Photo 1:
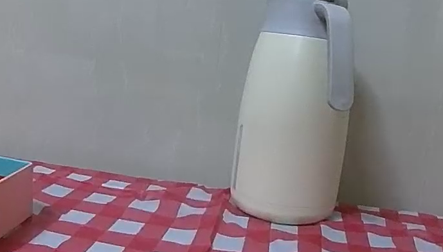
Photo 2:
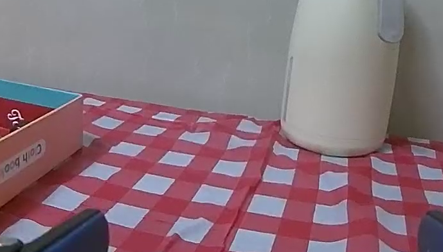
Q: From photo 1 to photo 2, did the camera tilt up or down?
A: down
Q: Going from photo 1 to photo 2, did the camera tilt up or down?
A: down
